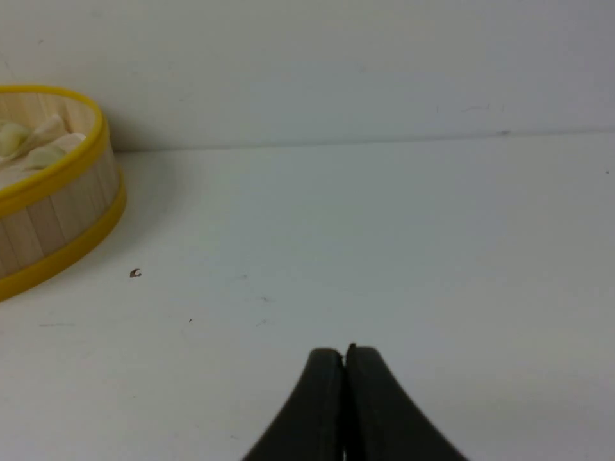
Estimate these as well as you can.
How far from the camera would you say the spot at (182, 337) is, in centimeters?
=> Depth: 34.5 centimeters.
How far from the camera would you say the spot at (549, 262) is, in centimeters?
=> Depth: 38.6 centimeters.
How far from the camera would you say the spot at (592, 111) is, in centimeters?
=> Depth: 52.7 centimeters.
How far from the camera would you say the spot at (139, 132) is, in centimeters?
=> Depth: 55.1 centimeters.
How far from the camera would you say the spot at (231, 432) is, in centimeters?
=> Depth: 28.7 centimeters.
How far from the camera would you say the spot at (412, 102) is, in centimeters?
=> Depth: 52.4 centimeters.
